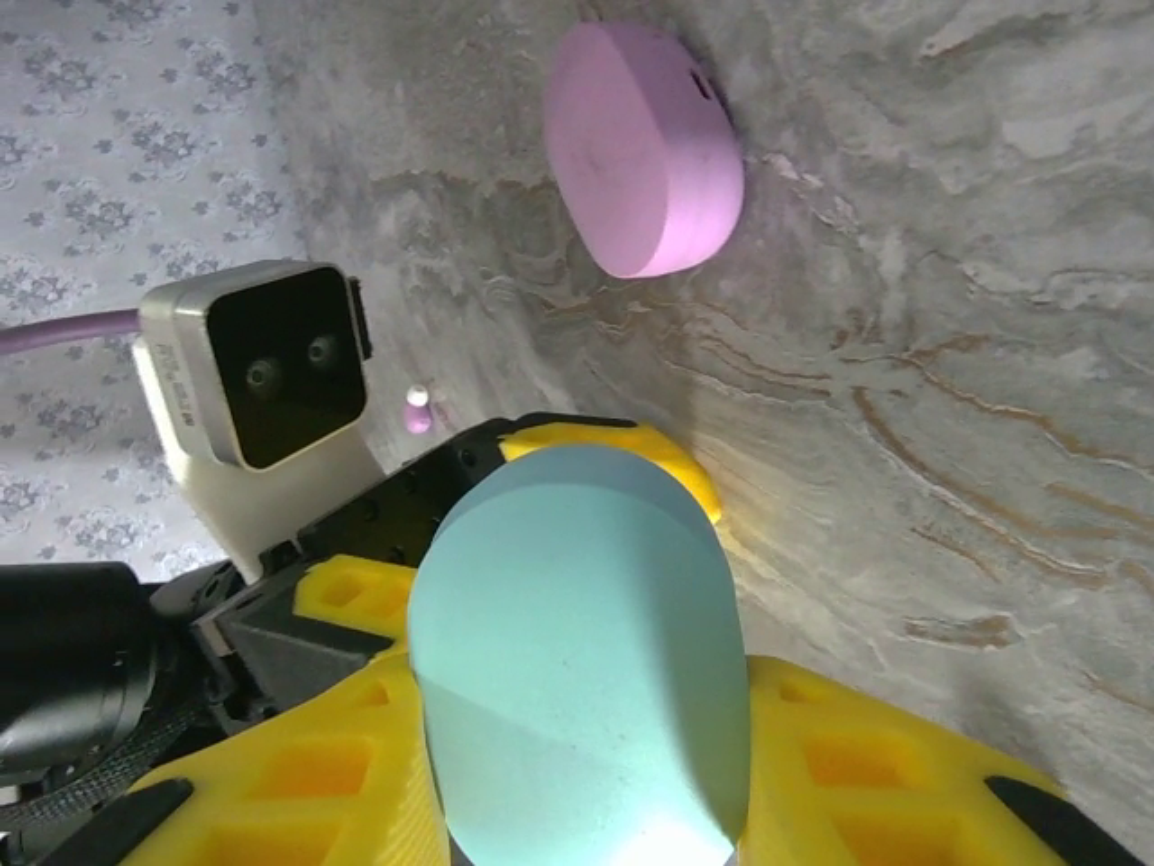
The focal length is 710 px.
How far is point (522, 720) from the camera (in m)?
0.08
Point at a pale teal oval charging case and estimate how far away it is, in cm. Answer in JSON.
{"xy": [577, 650], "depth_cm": 7.8}
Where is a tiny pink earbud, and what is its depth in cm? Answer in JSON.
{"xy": [417, 414], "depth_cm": 40.8}
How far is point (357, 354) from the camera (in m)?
0.18
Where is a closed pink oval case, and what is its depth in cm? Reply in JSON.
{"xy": [641, 145], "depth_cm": 14.3}
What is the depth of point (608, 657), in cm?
7.8
